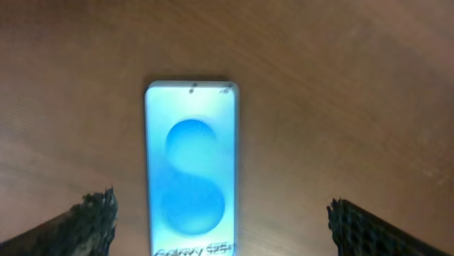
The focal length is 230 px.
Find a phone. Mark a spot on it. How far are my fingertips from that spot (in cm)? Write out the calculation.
Where the fingertips would meet: pixel (225, 210), depth ≈ 9.5 cm
Phone: pixel (191, 107), depth ≈ 19.0 cm
Ahead = object depth - fingertip depth = 19.0 - 9.5 = 9.5 cm
Right of the fingertips ≈ -2.8 cm
Down from the fingertips ≈ -5.1 cm
Straight-line distance = √(ahead² + right² + down²) = √(9.5² + (-2.8)² + (-5.1)²) = 11.1 cm
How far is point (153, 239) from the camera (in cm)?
19.6
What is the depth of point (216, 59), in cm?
19.9
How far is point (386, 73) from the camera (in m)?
0.24
